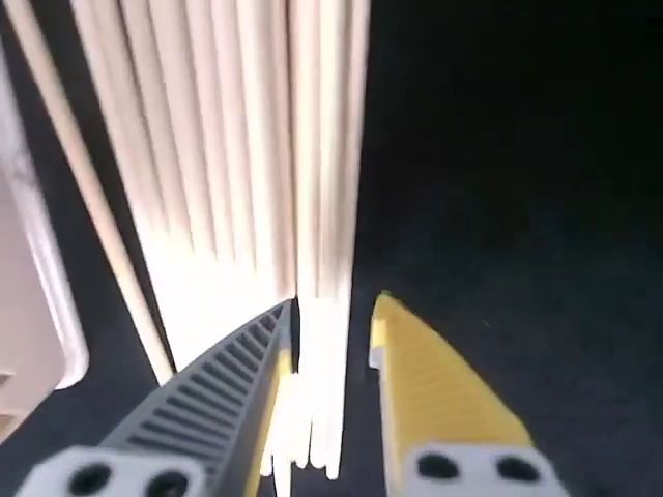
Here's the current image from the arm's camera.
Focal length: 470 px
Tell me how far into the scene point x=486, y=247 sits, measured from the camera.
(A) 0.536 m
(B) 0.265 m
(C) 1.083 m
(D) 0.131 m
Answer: D
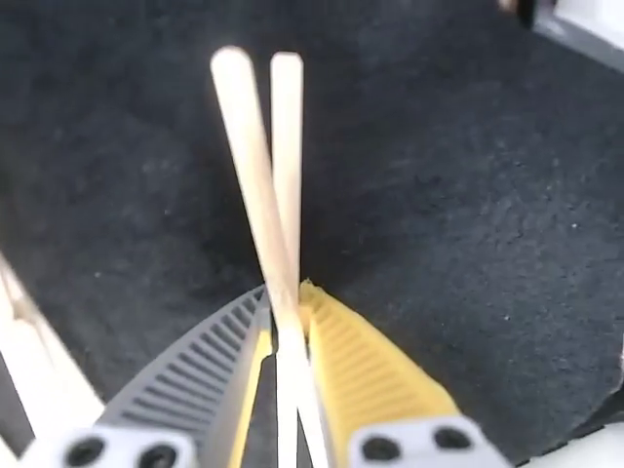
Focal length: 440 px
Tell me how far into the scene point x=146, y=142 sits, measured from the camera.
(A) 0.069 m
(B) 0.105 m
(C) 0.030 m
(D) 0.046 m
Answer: B
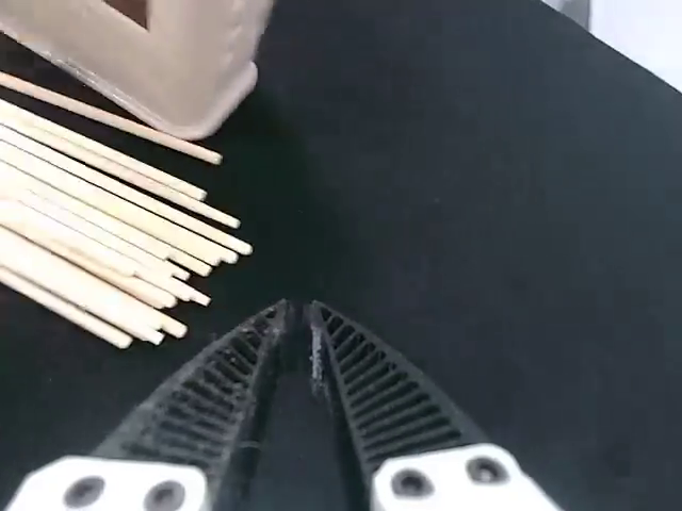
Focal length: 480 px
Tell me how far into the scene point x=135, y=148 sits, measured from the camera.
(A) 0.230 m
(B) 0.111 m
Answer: A
